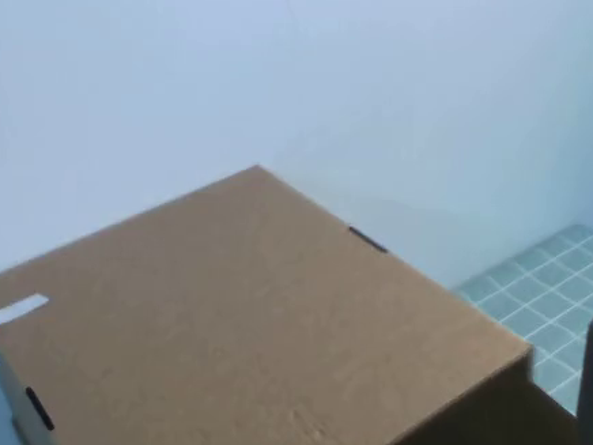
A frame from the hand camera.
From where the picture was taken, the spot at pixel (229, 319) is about 47.3 centimetres away.
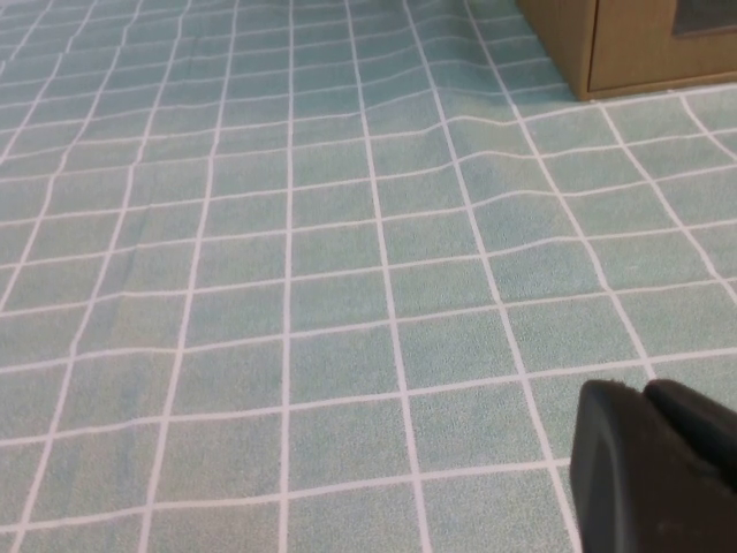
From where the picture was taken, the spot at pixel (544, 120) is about 40.2 centimetres away.
